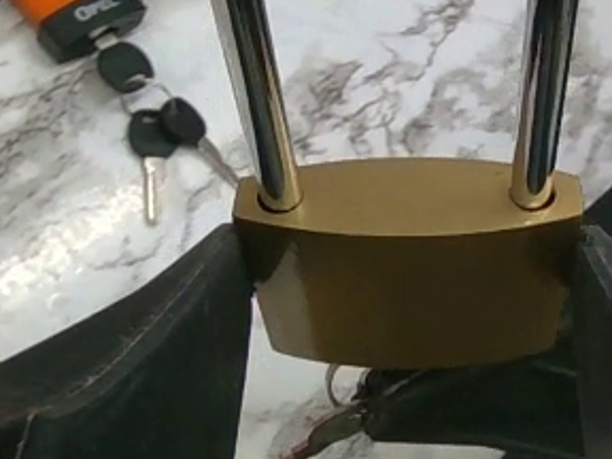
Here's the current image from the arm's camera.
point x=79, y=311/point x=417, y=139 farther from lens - Point x=417, y=139
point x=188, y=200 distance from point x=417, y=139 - 14.0 centimeters
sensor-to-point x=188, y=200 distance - 39.7 centimeters
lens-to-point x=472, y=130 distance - 48.8 centimeters
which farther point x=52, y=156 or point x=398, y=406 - Point x=52, y=156
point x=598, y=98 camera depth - 54.8 centimeters
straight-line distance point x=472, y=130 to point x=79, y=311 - 24.5 centimeters
